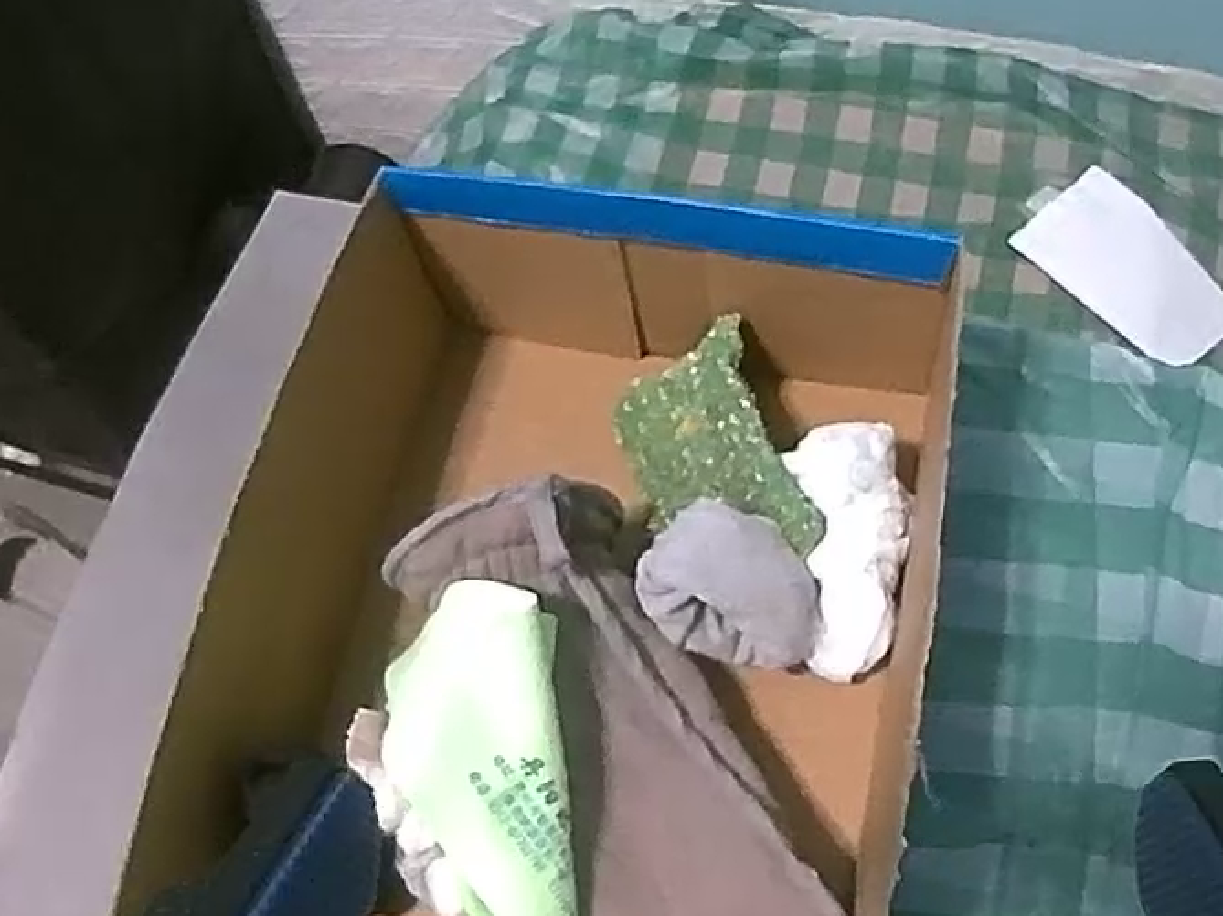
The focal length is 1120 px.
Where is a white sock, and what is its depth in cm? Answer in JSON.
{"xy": [860, 534], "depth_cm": 40.1}
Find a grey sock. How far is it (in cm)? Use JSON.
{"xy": [732, 591], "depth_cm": 38.6}
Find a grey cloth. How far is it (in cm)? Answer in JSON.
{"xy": [701, 845], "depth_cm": 35.0}
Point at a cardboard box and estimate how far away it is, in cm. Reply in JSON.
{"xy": [558, 368], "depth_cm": 48.6}
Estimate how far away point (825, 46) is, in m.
0.98
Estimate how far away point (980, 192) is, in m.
0.94
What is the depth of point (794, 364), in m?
0.47
